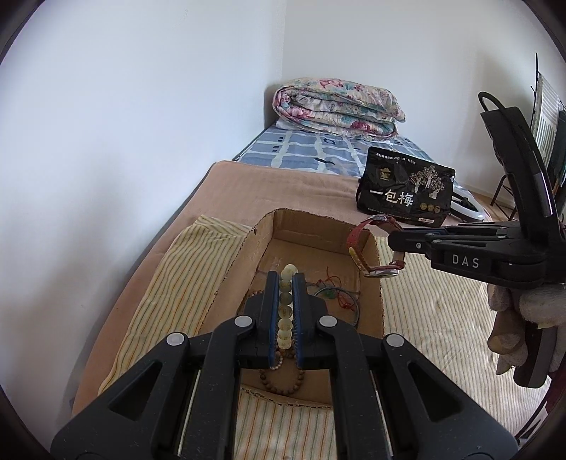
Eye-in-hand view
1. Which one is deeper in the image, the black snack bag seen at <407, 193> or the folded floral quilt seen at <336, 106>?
the folded floral quilt
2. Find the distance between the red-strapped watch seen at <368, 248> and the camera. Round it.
31 centimeters
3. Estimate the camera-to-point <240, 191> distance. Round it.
50 centimeters
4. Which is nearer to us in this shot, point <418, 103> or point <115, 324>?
point <115, 324>
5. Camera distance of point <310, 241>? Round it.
36 centimeters
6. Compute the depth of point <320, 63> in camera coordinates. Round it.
124 centimeters
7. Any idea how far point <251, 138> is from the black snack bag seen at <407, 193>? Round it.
73 centimeters
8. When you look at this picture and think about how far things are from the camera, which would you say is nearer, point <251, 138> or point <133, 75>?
point <133, 75>
